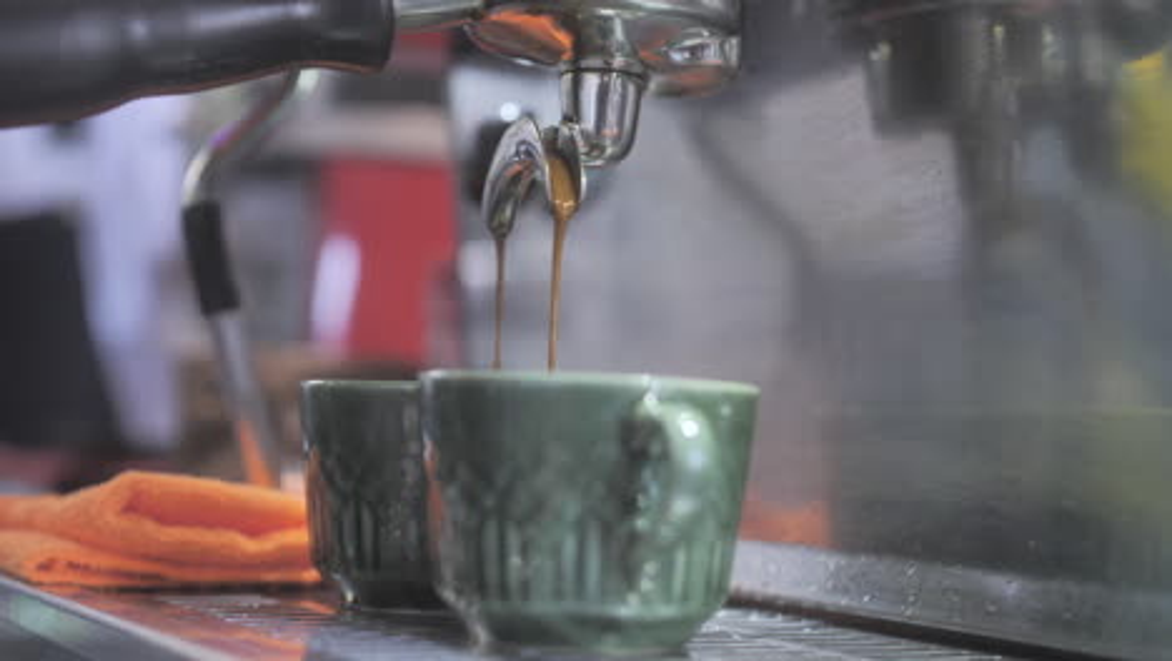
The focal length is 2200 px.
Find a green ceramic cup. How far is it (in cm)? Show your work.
Pixel: (584, 504)
Edge pixels: (434, 497), (740, 512)
Span in pixels = √((740 − 434)² + (512 − 497)²) = 306 px
Actual span ≈ 6.4 cm
Distance from the camera = focal length × actual span / span in pixels = 2200 × 6.4 / 306 = 46.0 cm
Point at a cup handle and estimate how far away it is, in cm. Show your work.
Pixel: (672, 466)
Edge pixels: (667, 544), (674, 401)
Span in pixels = √((674 − 667)² + (544 − 401)²) = 143 px
Actual span ≈ 3.0 cm
Distance from the camera = focal length × actual span / span in pixels = 2200 × 3.0 / 143 = 46.2 cm
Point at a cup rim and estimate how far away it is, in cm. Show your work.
Pixel: (589, 379)
Edge pixels: (419, 374), (760, 389)
Span in pixels = √((760 − 419)² + (389 − 374)²) = 341 px
Actual span ≈ 7.1 cm
Distance from the camera = focal length × actual span / span in pixels = 2200 × 7.1 / 341 = 45.8 cm
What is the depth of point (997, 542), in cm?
54.7
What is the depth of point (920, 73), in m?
0.565
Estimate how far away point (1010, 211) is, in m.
0.543
